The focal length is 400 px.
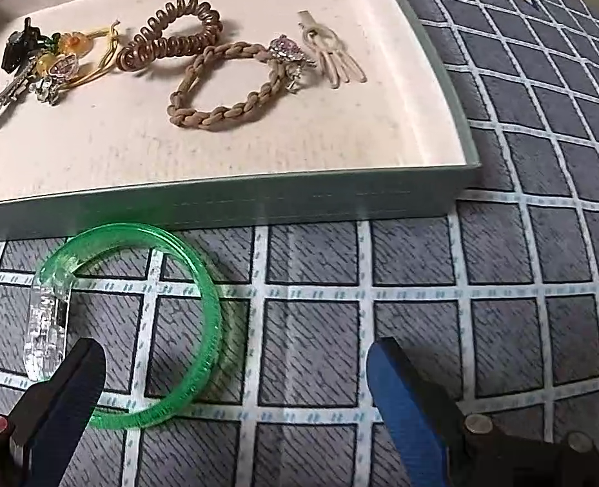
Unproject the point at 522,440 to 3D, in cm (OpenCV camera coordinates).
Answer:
(5.2, 4.4, 7.2)

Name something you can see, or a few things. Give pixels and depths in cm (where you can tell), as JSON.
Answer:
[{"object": "grey tray", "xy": [180, 202], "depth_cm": 12.7}, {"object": "checked grey cloth", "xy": [567, 251], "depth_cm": 15.4}, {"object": "green bangle", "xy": [206, 315]}]

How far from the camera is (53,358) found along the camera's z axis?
0.121m

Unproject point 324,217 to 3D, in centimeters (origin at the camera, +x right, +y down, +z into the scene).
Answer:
(0.9, -1.0, 14.8)

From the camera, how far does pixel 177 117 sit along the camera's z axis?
0.161 m

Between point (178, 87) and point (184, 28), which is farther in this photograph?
point (184, 28)

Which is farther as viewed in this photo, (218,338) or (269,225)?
(269,225)

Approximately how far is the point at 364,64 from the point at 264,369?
15.6cm

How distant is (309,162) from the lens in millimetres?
162

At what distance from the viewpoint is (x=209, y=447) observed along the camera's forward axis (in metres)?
0.117

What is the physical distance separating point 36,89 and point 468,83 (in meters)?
0.239

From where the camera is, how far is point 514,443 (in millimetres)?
71

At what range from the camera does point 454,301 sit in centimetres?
14.2

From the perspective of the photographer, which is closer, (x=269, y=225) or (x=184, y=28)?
(x=269, y=225)

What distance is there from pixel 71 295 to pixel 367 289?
0.369 feet

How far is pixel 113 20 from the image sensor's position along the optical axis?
20.4 cm

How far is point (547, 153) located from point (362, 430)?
0.165m

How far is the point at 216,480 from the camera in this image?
0.367ft
